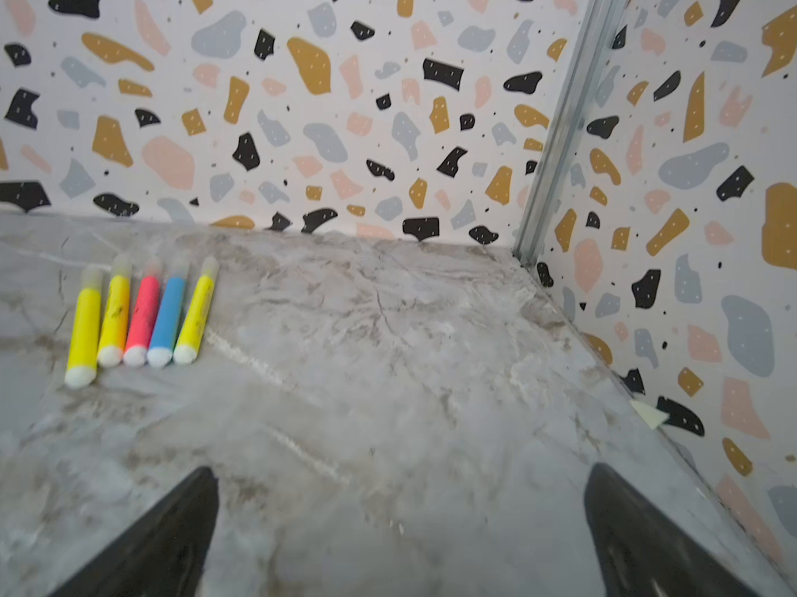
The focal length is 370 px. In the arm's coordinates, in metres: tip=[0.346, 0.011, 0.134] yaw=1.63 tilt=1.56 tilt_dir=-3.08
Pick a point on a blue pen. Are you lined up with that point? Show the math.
Blue pen: pixel (161, 349)
Where the gripper would land if it went straight down: below the image
Gap right in the image ≈ -0.156 m
Gap up in the image ≈ 0.154 m
Image right, in the arm's axes = (cos(yaw), sin(yaw)) = (cos(1.63), sin(1.63)) = (-0.059, 0.998)
Image up, in the arm's axes = (-sin(yaw), cos(yaw)) = (-0.998, -0.059)
Move = gap right * image right + gap up * image up = -0.156 * (-0.059, 0.998) + 0.154 * (-0.998, -0.059) = (-0.144, -0.165) m
Goal = tip + move = (0.346, 0.011) + (-0.144, -0.165) = (0.202, -0.154) m
Length of the move = sqrt((-0.144)^2 + (-0.165)^2) = 0.219 m
Lined up (within 0.02 m)? 0.219 >= 0.02, so no
